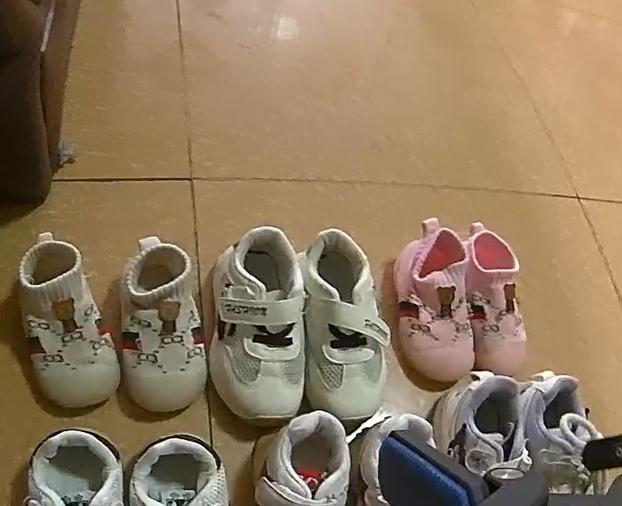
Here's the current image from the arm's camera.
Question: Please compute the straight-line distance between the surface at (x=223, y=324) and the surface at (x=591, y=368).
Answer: 385 millimetres

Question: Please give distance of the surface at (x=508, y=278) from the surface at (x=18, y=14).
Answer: 451 millimetres

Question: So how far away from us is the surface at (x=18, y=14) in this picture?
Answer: 356 millimetres

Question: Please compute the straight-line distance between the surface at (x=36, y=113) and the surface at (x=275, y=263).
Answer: 228 millimetres

